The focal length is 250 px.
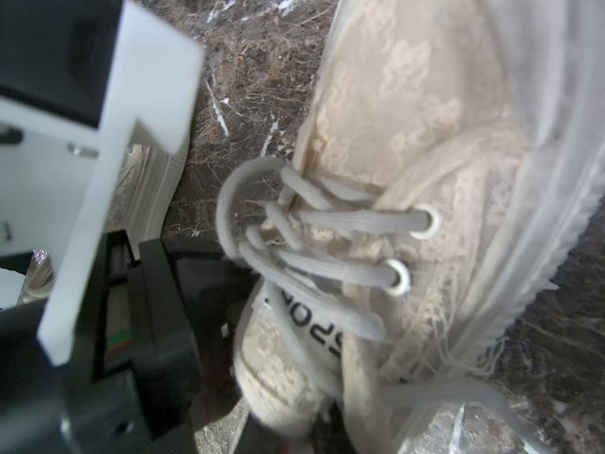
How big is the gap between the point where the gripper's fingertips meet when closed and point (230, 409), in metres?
0.035

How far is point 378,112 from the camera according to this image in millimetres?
87

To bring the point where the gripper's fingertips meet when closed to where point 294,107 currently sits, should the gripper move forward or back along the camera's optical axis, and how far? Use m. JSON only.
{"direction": "forward", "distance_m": 0.146}

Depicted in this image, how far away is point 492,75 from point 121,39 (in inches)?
3.68

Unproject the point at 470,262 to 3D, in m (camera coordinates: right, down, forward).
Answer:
(0.047, 0.010, 0.074)

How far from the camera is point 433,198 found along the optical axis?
0.073m

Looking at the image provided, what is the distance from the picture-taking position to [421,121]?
0.259ft

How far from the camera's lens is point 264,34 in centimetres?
27.5

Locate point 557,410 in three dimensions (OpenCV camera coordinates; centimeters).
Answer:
(13.1, 8.8, 13.5)

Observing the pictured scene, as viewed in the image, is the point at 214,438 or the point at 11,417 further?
the point at 214,438

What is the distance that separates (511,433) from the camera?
0.459 ft

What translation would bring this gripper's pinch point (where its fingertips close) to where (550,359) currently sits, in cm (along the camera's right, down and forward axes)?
(13.5, 1.3, 4.6)

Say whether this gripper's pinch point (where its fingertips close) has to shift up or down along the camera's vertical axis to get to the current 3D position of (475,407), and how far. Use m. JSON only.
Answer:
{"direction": "down", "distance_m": 0.043}

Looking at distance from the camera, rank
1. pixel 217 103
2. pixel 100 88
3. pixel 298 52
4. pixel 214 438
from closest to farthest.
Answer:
pixel 100 88 → pixel 214 438 → pixel 298 52 → pixel 217 103

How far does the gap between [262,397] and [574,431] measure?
6.57 inches

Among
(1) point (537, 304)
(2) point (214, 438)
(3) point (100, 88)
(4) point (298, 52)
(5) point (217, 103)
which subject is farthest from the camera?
(5) point (217, 103)

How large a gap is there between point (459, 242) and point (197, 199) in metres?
0.256

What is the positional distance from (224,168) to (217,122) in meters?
0.055

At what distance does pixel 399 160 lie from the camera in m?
0.083

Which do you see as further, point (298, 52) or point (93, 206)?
point (298, 52)

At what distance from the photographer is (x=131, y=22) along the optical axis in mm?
59

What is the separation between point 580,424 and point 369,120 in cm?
17.6

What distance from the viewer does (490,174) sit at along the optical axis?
0.222 feet

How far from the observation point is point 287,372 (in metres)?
0.072

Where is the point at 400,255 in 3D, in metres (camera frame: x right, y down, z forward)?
(0.029, 0.008, 0.078)

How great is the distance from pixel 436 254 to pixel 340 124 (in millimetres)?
53

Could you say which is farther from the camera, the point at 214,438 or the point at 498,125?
the point at 214,438
